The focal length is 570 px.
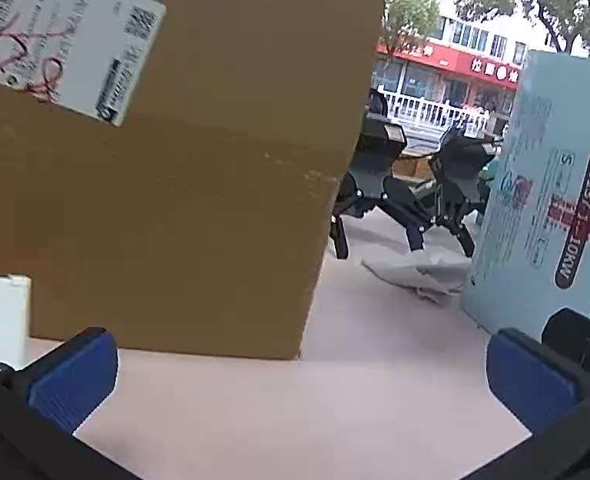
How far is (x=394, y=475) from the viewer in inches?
12.59

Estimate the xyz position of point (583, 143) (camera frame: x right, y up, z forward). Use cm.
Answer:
(24.4, 7.8, 43.9)

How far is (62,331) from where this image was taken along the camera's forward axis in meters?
0.37

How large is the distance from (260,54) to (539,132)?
29.7 cm

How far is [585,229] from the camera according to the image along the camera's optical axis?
17.18 inches

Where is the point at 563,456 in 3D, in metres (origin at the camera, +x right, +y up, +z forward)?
(0.037, -0.031, 0.071)

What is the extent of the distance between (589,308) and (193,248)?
320 millimetres

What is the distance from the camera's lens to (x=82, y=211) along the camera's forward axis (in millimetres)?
340

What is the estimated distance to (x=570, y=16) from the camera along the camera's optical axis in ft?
12.46

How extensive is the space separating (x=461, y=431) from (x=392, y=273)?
279mm

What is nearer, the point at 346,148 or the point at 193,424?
the point at 193,424

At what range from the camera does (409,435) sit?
36.2 cm

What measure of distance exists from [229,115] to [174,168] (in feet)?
0.15

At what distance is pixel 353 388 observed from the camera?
0.41 m

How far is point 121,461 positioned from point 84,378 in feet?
0.61

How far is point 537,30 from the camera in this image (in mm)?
3920

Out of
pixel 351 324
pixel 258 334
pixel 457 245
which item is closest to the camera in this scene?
pixel 258 334

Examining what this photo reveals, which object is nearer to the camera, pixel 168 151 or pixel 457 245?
pixel 168 151

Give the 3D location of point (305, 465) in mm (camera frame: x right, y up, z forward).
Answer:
(6, -131, 316)

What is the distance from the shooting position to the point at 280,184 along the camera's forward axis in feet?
1.21

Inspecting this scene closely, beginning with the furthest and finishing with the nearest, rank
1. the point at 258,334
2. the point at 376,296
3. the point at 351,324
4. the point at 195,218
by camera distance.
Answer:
the point at 376,296 → the point at 351,324 → the point at 258,334 → the point at 195,218

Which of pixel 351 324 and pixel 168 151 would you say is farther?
pixel 351 324

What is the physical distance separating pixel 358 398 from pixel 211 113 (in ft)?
0.72
